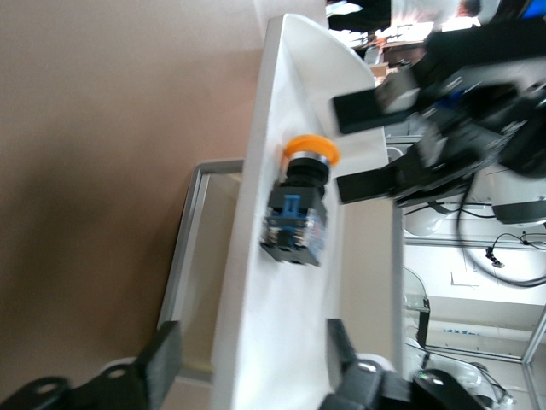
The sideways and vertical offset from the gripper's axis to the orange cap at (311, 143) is 35 mm right and 101 mm up.
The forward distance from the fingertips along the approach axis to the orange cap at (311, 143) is 73 mm.
